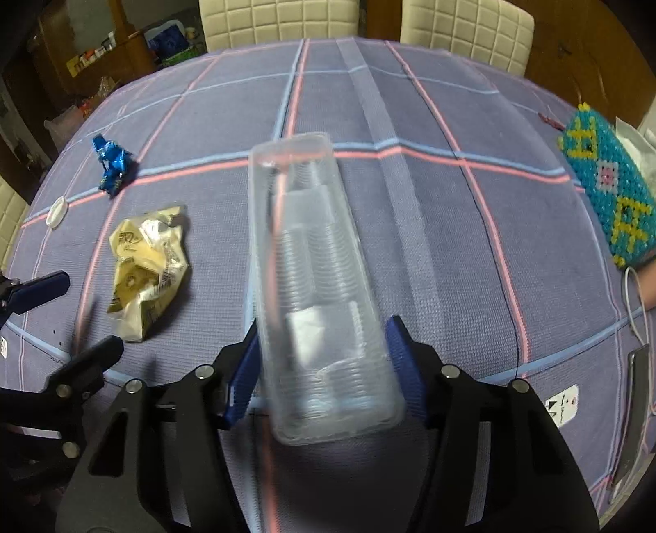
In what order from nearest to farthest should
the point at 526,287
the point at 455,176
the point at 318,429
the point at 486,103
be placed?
the point at 318,429 < the point at 526,287 < the point at 455,176 < the point at 486,103

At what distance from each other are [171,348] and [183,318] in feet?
0.064

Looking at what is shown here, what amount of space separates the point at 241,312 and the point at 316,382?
54mm

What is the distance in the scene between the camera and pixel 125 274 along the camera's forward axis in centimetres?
10.5

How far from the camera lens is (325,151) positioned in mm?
176

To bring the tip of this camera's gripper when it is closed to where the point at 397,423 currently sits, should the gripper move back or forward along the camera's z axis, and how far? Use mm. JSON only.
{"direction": "back", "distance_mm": 27}

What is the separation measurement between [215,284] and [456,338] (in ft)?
0.451

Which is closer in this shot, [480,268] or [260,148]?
[480,268]

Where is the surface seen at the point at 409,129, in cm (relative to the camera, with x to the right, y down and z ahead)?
(7.2, -11.6, 19.2)

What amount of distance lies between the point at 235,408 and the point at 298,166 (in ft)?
0.510

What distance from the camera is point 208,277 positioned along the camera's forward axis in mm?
136

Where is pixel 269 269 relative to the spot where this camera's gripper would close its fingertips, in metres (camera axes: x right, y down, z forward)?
(-0.033, -0.033, 0.007)

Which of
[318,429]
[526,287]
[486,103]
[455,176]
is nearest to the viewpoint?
[318,429]

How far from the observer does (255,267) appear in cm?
13.7

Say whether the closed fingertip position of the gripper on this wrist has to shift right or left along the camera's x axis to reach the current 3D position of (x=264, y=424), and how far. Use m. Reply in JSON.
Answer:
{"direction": "left", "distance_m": 0.032}

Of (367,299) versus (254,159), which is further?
(254,159)

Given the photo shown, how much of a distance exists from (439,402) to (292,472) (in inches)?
3.31

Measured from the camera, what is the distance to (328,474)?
92 millimetres

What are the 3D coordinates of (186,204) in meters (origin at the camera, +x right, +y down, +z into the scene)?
(-0.103, -0.043, 0.161)

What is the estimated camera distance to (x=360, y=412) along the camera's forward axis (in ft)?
0.356

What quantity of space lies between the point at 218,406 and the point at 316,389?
0.062m

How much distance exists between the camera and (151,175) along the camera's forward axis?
0.585 feet

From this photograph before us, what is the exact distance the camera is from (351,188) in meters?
0.161

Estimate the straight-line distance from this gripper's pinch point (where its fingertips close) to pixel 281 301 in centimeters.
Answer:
3.0

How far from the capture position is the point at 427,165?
0.563 ft

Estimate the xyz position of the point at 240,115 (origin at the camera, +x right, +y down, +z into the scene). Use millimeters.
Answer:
(-85, -143, 207)

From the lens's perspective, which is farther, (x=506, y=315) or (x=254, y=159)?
(x=254, y=159)
